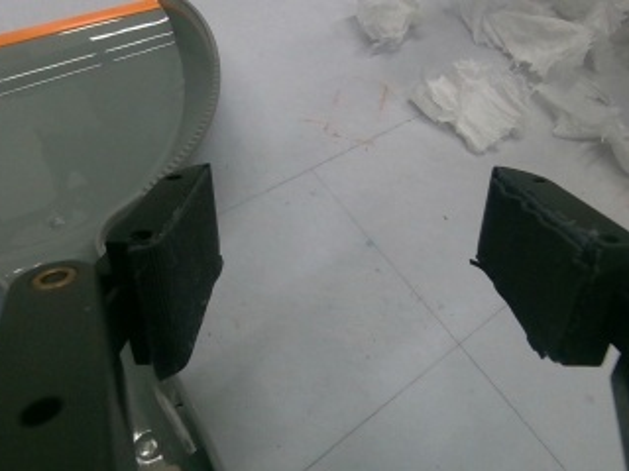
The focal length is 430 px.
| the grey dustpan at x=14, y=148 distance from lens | 6.9 inches |
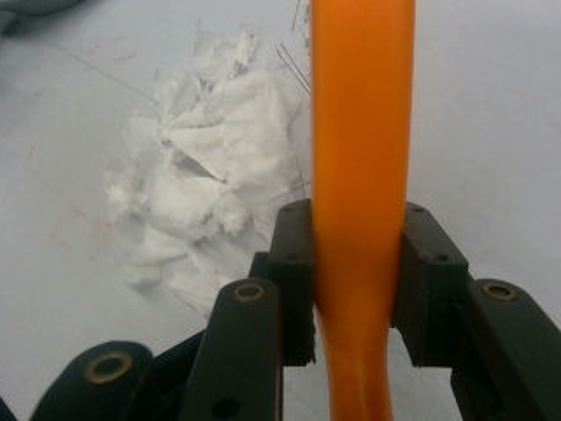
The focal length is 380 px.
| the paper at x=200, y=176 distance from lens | 9.5 inches |
